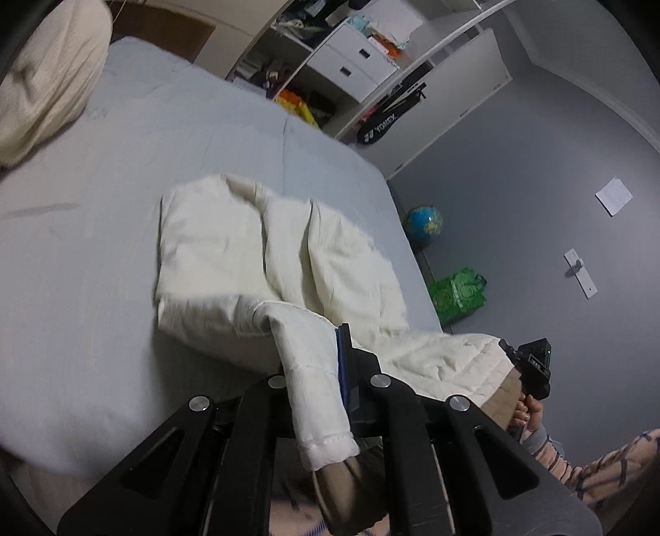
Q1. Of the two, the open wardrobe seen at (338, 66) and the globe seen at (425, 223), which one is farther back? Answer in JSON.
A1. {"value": "globe"}

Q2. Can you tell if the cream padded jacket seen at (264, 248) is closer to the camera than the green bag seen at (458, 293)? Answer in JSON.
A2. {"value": true}

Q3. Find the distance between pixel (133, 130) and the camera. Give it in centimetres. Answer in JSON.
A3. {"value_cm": 36.9}

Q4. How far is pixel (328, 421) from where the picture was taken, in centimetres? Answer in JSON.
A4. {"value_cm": 6.0}

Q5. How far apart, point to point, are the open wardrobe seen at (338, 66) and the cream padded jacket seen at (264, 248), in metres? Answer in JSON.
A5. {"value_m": 1.518}

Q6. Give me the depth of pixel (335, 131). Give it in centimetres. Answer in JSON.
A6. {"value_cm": 156.9}

